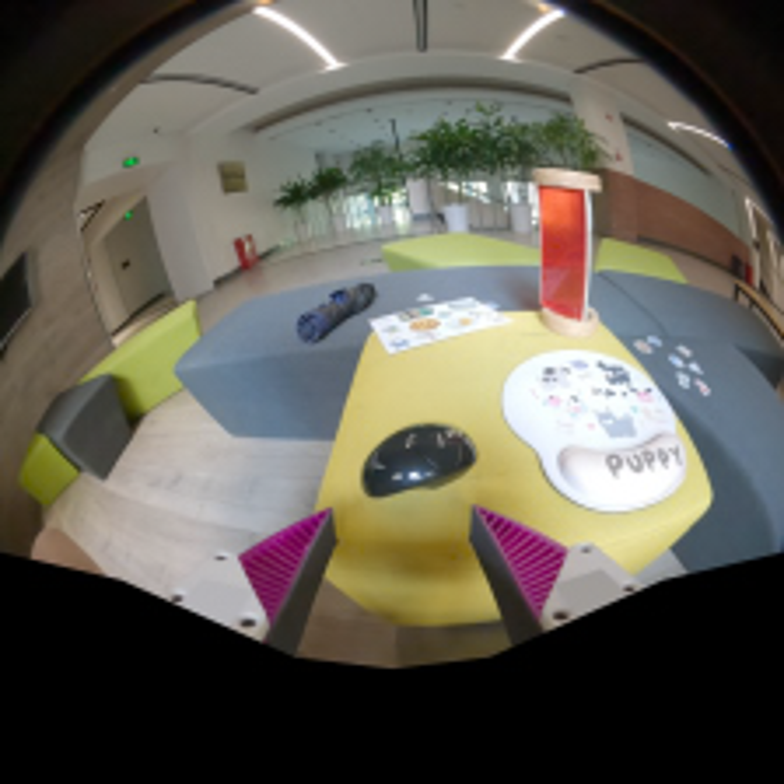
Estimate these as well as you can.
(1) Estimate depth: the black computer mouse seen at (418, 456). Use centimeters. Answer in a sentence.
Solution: The black computer mouse seen at (418, 456) lies at roughly 25.2 cm from the camera.
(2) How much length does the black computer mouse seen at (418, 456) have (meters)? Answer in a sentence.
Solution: The real-world length of the black computer mouse seen at (418, 456) comes to approximately 0.099 m.
